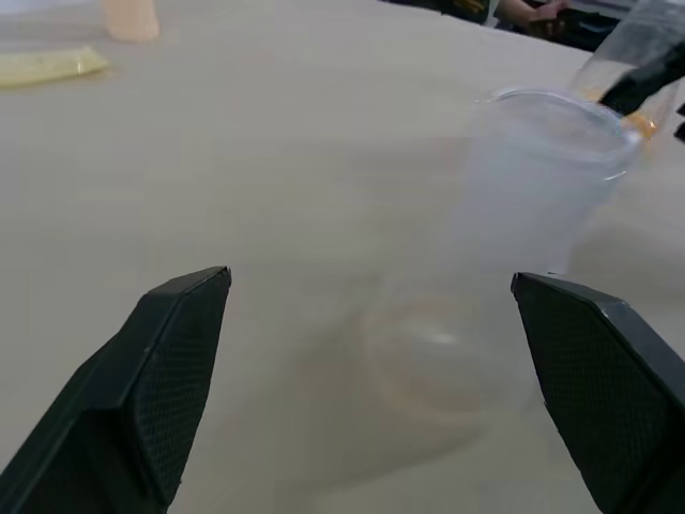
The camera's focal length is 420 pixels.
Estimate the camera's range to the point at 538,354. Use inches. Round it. I'd say 3 in.
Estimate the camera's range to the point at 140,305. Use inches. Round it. I'd say 3 in.
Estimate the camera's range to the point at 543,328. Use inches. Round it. I'd say 3 in.
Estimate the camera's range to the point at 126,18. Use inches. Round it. I'd say 19 in.
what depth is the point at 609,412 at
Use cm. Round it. Roughly 7 cm from the viewpoint.
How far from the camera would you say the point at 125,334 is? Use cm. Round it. 7 cm, roughly.
